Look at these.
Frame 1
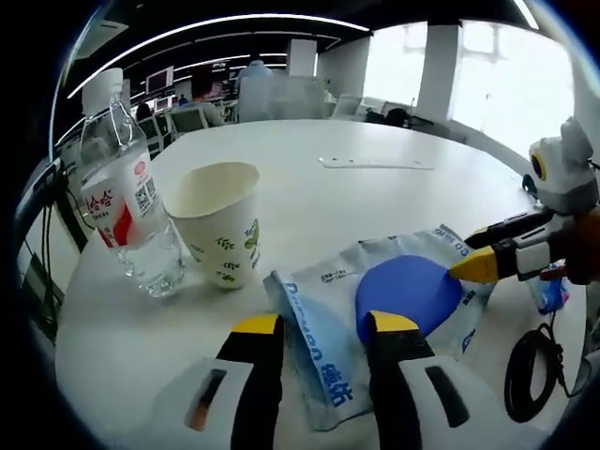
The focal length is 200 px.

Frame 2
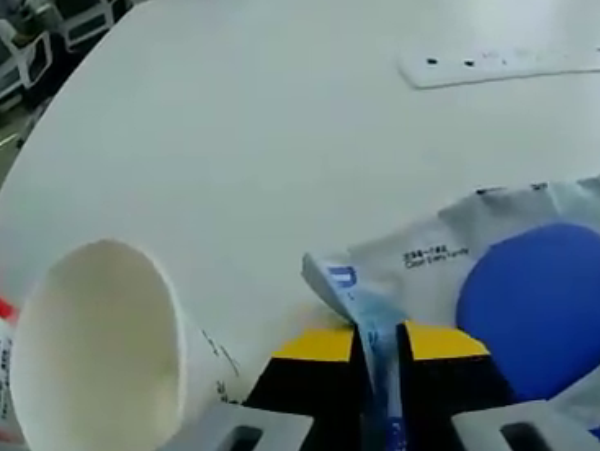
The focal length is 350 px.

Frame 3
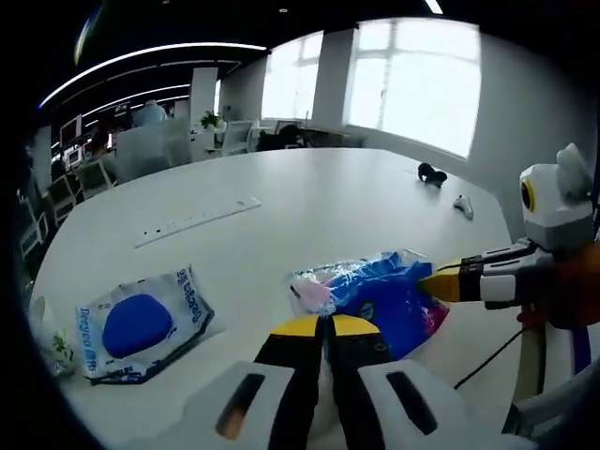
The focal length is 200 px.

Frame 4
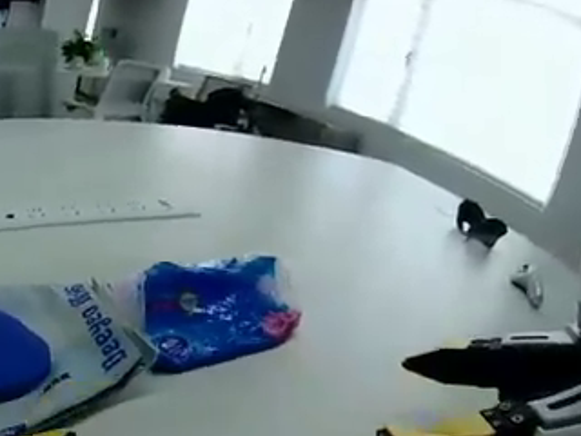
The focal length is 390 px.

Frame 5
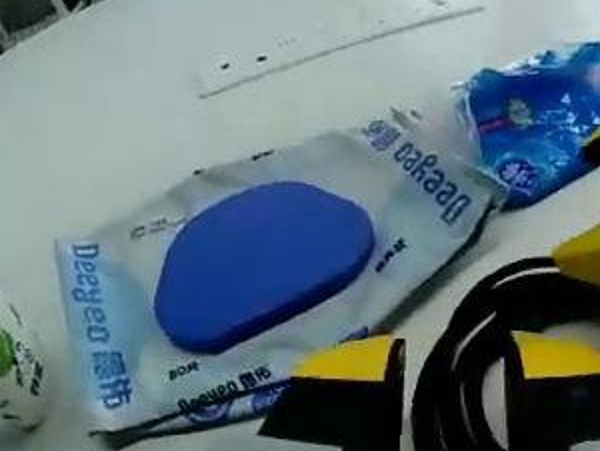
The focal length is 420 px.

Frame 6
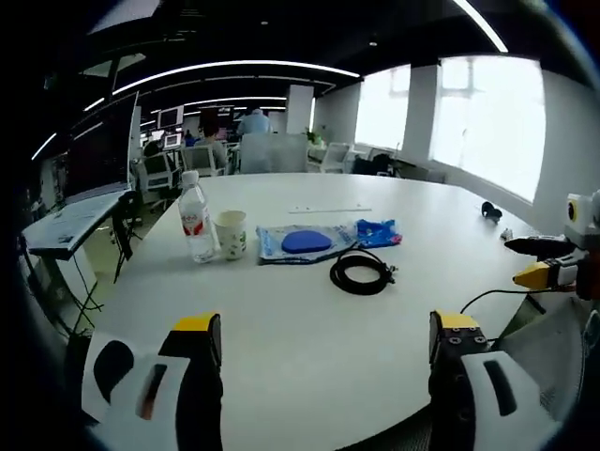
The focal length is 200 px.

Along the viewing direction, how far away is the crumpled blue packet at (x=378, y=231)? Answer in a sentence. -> That's 50.4 cm.
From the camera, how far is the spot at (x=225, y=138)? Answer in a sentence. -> I'd estimate 293.4 cm.
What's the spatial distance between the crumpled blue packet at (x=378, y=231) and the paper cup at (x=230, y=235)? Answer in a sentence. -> I'd say 35.8 cm.
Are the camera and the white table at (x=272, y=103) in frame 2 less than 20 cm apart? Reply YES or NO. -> NO
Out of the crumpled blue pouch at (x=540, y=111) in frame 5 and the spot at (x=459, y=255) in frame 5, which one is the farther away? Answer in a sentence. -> That would be the crumpled blue pouch at (x=540, y=111) in frame 5.
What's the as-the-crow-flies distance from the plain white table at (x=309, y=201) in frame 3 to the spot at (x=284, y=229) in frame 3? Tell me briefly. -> About 13.9 cm, straight-line.
